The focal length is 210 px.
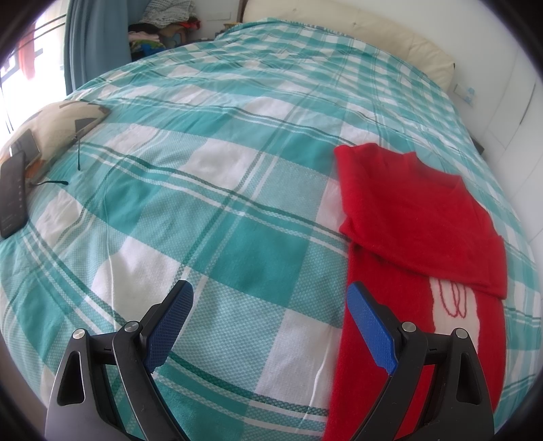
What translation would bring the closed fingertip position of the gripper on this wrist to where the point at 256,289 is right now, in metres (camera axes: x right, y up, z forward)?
(-0.010, -0.019, 0.040)

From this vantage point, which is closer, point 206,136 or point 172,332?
point 172,332

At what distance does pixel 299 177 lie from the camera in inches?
9.95

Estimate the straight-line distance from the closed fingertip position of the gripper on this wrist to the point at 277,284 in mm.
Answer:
49

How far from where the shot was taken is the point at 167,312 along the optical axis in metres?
0.078

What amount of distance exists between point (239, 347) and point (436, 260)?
0.816ft

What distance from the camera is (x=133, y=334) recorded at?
0.199ft

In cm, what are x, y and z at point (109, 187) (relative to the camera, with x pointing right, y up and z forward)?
(-20.7, 4.9, 21.1)

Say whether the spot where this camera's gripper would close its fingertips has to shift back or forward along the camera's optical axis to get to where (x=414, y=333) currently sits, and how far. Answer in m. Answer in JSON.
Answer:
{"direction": "back", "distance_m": 0.070}

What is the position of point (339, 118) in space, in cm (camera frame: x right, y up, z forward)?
(13.9, 21.1, 35.7)

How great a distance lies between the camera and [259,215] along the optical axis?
216 mm

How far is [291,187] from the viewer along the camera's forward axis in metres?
0.244

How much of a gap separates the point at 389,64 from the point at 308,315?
1.486 meters

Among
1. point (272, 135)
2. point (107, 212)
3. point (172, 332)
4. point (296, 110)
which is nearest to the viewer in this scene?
point (172, 332)

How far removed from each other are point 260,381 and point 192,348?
5.8 centimetres

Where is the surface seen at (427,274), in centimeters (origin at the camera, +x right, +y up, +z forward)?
(18.9, -5.8, 19.1)

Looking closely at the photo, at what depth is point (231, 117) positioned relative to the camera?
31.1 centimetres

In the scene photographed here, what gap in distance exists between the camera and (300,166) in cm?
26.2

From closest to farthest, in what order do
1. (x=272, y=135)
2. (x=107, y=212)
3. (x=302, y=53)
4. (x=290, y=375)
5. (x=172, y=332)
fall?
(x=172, y=332) < (x=290, y=375) < (x=107, y=212) < (x=272, y=135) < (x=302, y=53)

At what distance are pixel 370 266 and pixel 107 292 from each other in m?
0.255

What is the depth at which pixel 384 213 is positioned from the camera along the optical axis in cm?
23.4

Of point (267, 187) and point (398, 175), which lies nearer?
point (267, 187)

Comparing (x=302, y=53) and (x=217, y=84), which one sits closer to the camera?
(x=217, y=84)

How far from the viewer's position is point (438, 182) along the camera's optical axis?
30.0 centimetres

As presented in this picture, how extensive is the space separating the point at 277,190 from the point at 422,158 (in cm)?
34.8

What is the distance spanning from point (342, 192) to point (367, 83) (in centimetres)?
87.3

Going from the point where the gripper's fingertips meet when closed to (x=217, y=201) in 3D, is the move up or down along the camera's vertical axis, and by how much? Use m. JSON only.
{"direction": "up", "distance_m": 0.061}
